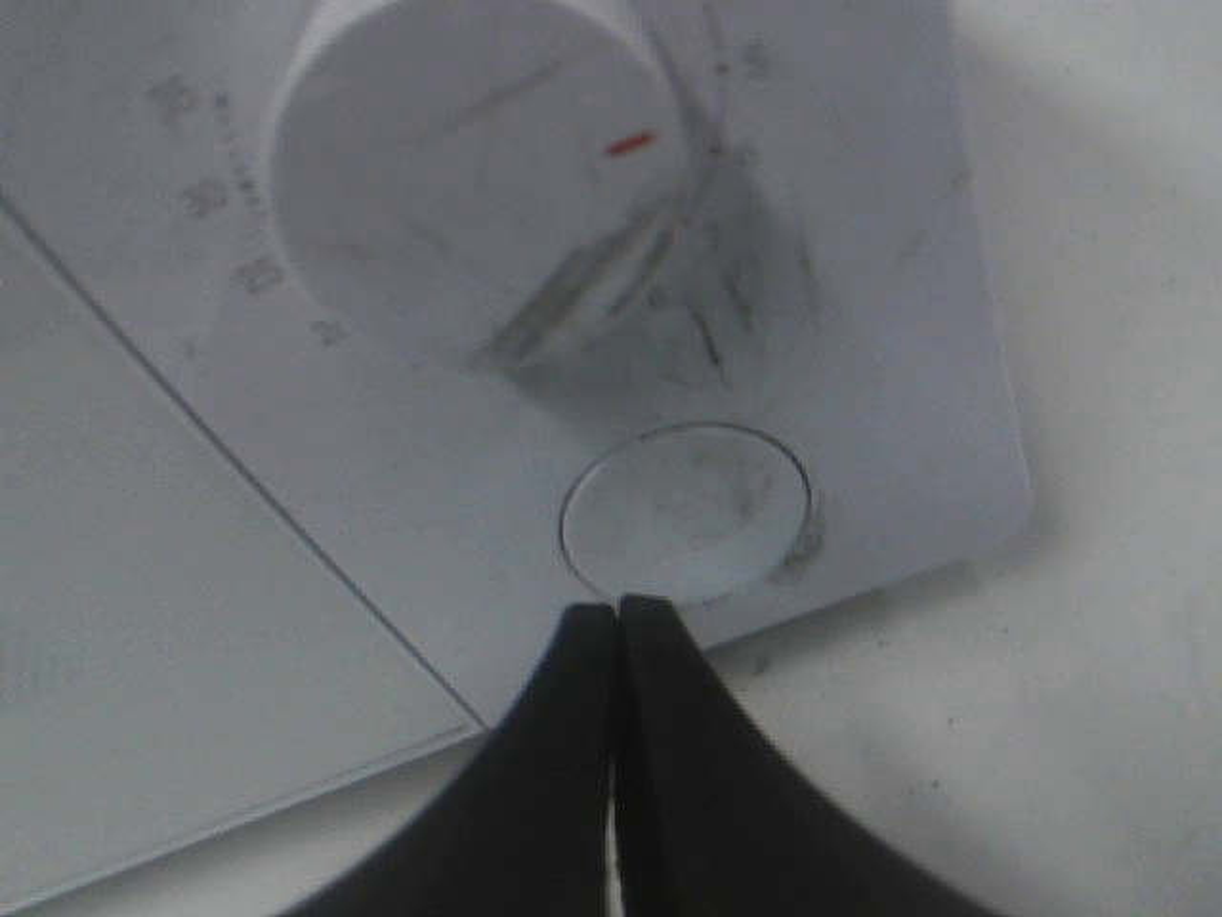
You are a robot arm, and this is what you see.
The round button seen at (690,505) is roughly 36 millimetres across.
